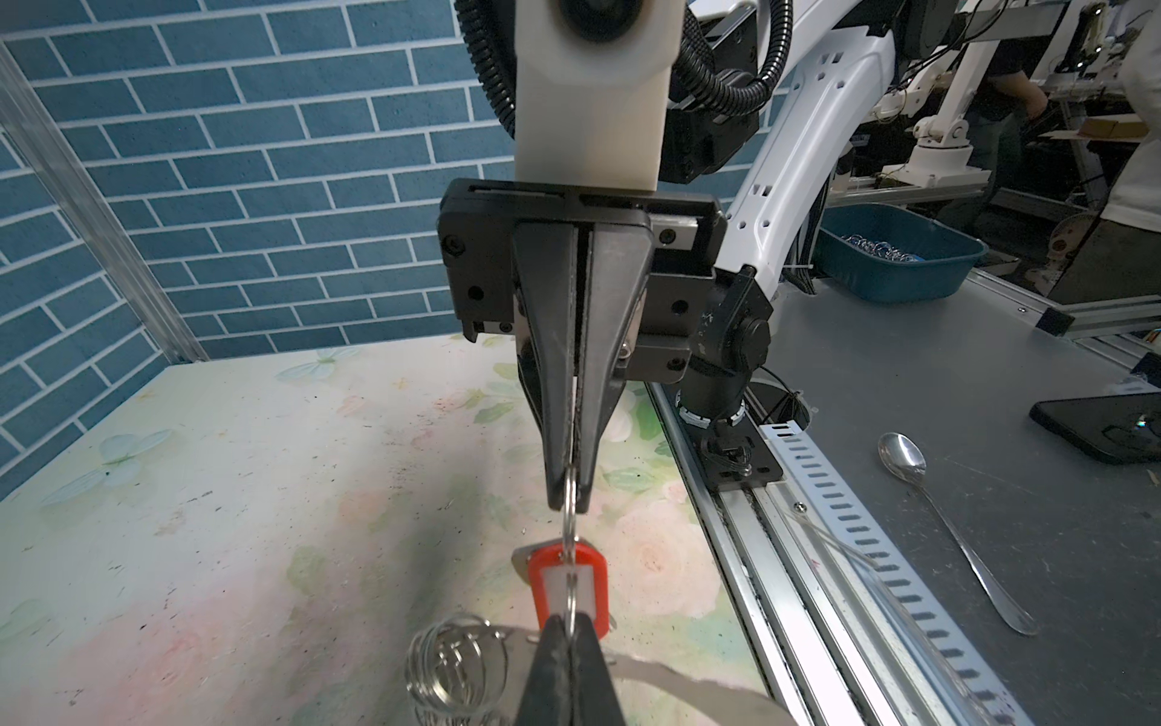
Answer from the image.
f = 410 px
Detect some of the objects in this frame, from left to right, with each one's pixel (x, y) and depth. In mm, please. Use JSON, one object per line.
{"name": "metal spoon", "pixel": [901, 457], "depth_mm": 363}
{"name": "teal plastic bin", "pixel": [948, 254], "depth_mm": 618}

